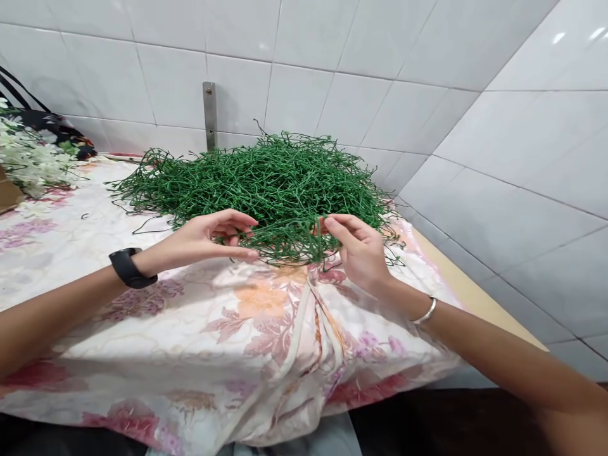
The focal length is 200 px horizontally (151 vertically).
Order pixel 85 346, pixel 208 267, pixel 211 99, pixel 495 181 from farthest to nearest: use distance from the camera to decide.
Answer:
pixel 495 181 → pixel 211 99 → pixel 208 267 → pixel 85 346

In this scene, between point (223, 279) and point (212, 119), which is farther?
point (212, 119)

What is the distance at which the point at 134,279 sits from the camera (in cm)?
15.8

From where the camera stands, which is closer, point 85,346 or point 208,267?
point 85,346

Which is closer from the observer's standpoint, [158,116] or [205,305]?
[205,305]

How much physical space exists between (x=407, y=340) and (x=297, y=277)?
0.484ft

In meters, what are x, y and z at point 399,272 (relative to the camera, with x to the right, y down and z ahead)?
(0.146, 0.093, 0.350)

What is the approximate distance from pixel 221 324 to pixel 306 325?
0.302 feet

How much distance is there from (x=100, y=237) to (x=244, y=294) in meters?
0.253

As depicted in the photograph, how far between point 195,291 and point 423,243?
418 millimetres

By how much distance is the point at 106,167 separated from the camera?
441mm

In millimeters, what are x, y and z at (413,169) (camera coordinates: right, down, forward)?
(362, -266, 754)

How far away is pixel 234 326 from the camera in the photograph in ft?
0.676

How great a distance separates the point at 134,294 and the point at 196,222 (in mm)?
142

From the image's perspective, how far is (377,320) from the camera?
0.258 meters

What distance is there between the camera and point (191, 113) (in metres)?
0.484

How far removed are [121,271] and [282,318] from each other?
17.4cm

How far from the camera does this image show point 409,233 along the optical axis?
1.489ft

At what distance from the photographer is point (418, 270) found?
0.355m

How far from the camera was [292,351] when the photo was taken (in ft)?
0.677

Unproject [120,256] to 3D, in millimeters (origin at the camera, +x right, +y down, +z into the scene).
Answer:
(-171, 35, 160)

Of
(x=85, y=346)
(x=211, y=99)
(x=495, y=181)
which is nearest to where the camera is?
(x=85, y=346)

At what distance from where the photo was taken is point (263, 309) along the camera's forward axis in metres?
0.228
